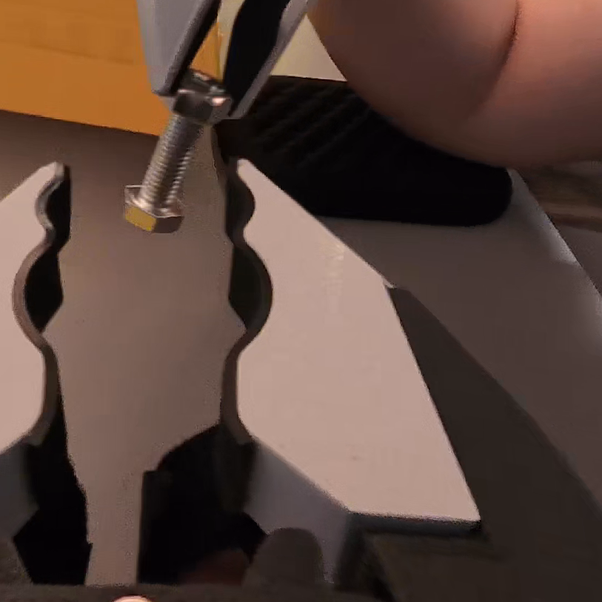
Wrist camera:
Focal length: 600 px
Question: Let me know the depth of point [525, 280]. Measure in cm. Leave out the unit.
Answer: 37.6

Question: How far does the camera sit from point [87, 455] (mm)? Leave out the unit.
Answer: 224

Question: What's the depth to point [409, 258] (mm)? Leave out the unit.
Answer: 356

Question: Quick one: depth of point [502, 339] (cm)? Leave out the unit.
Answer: 33.9

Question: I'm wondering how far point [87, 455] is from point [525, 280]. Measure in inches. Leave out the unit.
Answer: 10.3

